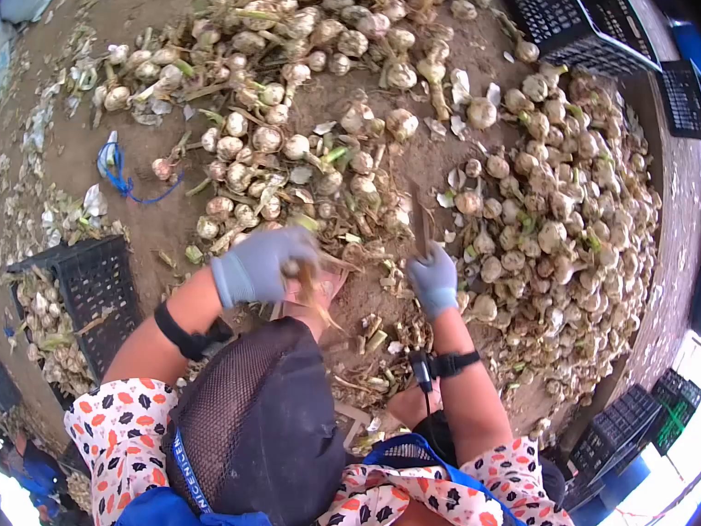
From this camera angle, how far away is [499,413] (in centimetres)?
30.8

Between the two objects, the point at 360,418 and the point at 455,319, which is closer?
the point at 455,319

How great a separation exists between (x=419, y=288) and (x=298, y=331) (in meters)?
0.191

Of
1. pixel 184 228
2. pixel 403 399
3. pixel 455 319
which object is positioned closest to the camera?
pixel 455 319

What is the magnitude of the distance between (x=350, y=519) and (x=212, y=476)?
0.272 ft

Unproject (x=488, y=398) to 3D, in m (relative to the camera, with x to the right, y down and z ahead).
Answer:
(0.191, 0.182, 0.320)

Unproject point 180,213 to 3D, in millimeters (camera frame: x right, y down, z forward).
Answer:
(-352, -106, 505)

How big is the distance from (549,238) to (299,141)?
490 mm

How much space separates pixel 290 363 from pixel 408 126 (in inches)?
16.28

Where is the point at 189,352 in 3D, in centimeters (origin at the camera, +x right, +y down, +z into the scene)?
(-18.4, 10.2, 27.6)

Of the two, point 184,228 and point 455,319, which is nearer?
point 455,319

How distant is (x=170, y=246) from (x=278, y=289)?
14.45 inches

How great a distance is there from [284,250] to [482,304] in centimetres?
45.2

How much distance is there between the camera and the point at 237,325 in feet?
1.907

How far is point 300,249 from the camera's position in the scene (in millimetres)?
333

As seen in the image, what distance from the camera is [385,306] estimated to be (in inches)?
23.13

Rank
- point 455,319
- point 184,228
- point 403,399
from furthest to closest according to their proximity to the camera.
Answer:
point 403,399
point 184,228
point 455,319

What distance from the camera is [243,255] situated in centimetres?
31.2

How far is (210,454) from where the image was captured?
0.372ft

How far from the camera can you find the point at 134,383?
0.576 feet

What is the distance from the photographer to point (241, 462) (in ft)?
0.372

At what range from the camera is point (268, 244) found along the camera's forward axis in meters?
0.320
